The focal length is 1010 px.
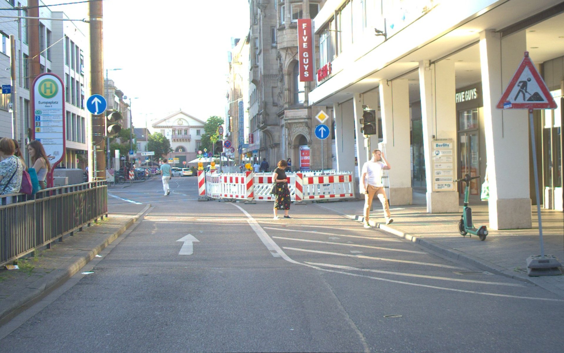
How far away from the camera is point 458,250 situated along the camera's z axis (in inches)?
701

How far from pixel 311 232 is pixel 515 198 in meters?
4.61

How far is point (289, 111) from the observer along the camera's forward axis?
75.3m

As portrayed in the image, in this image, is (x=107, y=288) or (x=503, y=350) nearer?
(x=503, y=350)

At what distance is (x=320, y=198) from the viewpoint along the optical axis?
124 ft

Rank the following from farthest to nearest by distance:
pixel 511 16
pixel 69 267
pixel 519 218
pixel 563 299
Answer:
pixel 519 218
pixel 511 16
pixel 69 267
pixel 563 299

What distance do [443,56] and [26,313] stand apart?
695 inches

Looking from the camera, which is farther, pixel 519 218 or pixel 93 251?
pixel 519 218

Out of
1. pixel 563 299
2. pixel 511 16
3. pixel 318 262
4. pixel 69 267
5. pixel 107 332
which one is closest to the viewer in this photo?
pixel 107 332

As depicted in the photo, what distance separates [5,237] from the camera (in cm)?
1219

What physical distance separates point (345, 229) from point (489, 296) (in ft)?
38.8

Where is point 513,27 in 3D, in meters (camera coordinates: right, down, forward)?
(4.73, -2.92, 20.41)

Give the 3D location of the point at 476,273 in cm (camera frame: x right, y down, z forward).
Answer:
(294, 149, 1502)

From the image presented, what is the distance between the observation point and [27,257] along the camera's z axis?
13523 millimetres

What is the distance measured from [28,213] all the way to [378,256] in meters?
6.35

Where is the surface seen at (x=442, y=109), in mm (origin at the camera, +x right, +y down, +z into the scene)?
(4380, -1698, 27089)

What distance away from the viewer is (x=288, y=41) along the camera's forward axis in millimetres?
69018

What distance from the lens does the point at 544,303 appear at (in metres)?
11.3

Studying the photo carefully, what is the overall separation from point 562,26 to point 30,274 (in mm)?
12570

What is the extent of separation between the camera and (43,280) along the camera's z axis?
1224 centimetres

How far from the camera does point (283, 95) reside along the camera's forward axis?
7992 cm

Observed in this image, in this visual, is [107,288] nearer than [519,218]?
Yes

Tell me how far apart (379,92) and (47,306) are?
29102 millimetres
